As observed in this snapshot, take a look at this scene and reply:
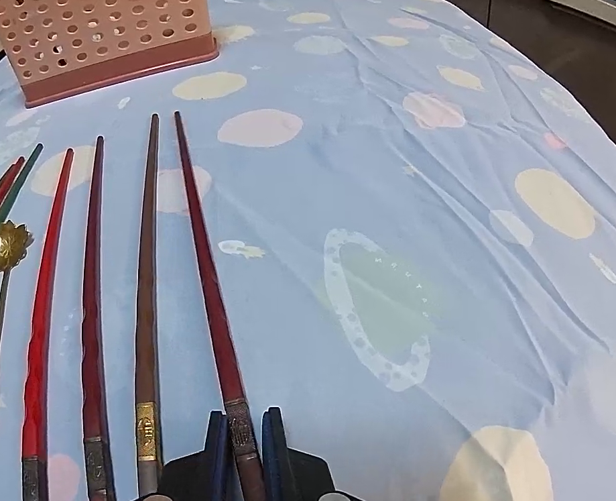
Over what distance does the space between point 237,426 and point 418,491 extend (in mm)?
58

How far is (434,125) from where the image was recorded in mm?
237

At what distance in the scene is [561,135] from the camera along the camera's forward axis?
24.7 cm

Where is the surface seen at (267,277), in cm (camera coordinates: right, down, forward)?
(-1.5, 1.0, 15.8)

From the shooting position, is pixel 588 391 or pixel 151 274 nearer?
pixel 588 391

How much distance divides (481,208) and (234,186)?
118 mm

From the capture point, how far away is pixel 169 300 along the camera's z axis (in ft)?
0.495

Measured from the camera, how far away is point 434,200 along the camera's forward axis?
18.8 cm

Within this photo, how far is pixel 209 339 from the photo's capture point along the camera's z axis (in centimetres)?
13.9

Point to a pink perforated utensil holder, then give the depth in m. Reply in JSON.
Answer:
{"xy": [97, 27], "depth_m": 0.272}

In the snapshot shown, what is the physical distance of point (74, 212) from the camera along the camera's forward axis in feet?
0.626

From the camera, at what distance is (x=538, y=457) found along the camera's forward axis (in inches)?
4.23

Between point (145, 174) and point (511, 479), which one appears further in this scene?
point (145, 174)

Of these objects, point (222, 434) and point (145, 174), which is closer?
point (222, 434)

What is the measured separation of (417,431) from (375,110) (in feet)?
0.627

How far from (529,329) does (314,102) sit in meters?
0.182

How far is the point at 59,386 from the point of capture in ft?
0.409

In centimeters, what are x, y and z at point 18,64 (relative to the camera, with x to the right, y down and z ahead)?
(-24.1, -17.9, 27.5)
